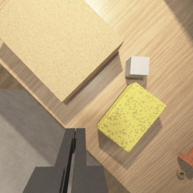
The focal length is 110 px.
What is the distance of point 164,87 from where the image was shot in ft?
0.794

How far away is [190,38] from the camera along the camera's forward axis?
24.2 cm

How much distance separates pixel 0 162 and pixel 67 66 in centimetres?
48.4

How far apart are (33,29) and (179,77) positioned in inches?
11.57

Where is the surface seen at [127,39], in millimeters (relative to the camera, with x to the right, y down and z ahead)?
(62, -117, 236)

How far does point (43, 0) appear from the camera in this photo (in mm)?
183

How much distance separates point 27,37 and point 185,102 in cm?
32.6

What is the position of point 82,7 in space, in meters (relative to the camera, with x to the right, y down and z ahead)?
(-0.025, -0.150, 0.186)

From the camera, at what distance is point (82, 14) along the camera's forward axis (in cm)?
18.7

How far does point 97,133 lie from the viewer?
237 millimetres

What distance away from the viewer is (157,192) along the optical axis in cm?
24.6

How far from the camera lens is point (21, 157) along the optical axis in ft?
1.568

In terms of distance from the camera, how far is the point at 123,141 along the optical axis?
7.92 inches

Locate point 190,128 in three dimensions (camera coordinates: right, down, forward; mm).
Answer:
(189, 65, 247)

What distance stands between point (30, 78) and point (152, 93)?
0.258m

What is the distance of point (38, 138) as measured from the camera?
0.666 metres

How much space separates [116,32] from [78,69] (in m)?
0.122

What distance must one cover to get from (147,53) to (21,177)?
59.7cm
